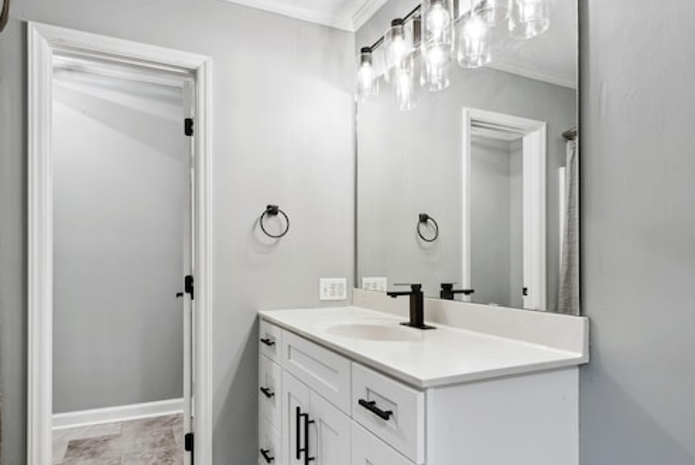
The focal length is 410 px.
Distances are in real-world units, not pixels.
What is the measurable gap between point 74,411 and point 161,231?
4.41ft

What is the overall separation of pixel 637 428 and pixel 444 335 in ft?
1.87

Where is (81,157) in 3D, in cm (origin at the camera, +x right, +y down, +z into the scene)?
(-185, -52, 268)

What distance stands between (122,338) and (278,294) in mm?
1496

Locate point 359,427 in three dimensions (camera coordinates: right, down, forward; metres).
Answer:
(0.03, 0.55, 1.15)

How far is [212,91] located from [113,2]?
1.82 feet

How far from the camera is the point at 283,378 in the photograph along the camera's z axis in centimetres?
167

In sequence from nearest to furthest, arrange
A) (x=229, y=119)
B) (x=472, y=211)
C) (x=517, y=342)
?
(x=517, y=342)
(x=472, y=211)
(x=229, y=119)

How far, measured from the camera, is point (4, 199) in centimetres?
154

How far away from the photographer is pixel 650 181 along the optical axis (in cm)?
109

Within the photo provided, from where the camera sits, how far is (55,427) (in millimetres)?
2496

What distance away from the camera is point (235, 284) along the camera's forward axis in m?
1.94

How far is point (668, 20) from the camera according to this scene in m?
1.07

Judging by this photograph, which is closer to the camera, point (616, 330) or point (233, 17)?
point (616, 330)

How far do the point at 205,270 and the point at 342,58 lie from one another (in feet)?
4.52

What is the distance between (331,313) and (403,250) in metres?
0.47

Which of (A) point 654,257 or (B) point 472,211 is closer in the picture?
(A) point 654,257

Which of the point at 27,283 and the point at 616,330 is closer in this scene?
the point at 616,330

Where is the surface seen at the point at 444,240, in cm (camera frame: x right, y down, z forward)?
(40, 4, 177)

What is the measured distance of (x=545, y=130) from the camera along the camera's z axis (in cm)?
136

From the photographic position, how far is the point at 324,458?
4.38 feet

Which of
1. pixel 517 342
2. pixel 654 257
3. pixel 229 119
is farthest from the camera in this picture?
pixel 229 119

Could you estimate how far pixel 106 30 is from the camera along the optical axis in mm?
1737
